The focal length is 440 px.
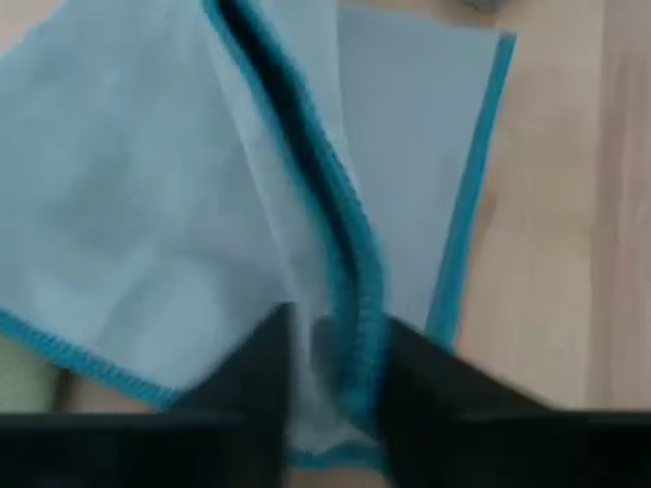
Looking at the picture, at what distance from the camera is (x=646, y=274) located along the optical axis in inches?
6.04

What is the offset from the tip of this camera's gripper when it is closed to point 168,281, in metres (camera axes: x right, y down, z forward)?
(-0.049, -0.009, 0.021)

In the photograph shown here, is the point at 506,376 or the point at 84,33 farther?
the point at 84,33

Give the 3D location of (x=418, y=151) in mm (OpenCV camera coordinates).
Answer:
(34, -35, 167)

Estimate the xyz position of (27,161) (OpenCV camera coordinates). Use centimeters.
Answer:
(-10.0, -2.8, 13.9)

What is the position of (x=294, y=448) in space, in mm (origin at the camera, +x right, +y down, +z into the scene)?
(-8, 52, 111)

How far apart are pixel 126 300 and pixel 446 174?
11.8cm

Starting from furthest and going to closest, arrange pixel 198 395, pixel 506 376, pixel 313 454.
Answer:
1. pixel 506 376
2. pixel 313 454
3. pixel 198 395

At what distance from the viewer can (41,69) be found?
0.16 meters

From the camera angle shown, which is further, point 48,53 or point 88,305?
point 48,53

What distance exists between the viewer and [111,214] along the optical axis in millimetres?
138

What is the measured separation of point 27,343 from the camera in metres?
0.12

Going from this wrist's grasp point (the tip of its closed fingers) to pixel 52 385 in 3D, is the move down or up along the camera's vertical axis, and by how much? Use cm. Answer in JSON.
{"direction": "down", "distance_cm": 2.2}

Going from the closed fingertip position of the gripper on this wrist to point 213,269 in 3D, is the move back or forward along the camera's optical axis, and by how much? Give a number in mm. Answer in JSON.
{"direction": "forward", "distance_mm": 25}

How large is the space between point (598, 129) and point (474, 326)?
0.333 feet

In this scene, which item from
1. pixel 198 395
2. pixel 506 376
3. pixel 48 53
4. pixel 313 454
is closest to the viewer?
pixel 198 395

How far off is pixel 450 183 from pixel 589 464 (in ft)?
0.43

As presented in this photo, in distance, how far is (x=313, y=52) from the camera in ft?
0.59

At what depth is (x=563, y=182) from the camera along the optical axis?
168 mm

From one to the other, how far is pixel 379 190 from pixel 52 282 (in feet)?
0.37

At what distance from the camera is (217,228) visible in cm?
14.1

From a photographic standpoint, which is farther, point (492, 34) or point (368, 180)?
point (492, 34)

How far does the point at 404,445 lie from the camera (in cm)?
7.6

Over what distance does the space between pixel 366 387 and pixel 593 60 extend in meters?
0.19

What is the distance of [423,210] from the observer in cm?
15.6

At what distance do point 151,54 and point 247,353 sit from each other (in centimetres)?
14.5

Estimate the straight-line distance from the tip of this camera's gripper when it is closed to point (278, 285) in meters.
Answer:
0.03
